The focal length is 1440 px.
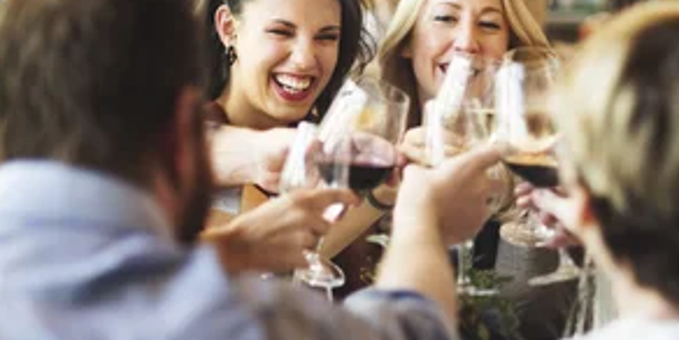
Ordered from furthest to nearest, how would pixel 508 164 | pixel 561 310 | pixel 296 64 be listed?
1. pixel 296 64
2. pixel 561 310
3. pixel 508 164

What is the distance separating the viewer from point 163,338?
1.02 metres

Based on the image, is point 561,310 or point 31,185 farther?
point 561,310

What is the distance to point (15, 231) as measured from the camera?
1077mm

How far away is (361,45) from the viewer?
108 inches

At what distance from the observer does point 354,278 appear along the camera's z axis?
222 cm

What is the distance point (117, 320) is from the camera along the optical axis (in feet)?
3.37

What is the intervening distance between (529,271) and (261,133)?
0.44m

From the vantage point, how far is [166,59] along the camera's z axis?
111 centimetres

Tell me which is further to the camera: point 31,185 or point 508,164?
point 508,164

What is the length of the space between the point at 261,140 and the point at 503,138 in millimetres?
492

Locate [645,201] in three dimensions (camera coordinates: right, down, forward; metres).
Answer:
(0.25, 0.03, 1.20)

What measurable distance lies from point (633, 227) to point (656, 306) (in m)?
0.08

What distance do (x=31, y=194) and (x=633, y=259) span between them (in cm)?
51

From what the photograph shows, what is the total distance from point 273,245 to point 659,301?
491 mm

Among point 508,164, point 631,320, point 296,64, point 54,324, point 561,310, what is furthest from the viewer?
point 296,64

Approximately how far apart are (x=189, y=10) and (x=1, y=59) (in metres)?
0.16

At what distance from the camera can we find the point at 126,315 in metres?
1.03

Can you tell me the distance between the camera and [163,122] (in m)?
1.12

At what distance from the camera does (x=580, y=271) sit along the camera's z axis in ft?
5.85

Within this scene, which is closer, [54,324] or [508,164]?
[54,324]

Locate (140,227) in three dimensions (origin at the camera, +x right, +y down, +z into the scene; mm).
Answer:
(-151, 43, 1094)

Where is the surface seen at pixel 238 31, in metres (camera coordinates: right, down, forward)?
(-0.18, -0.25, 2.57)
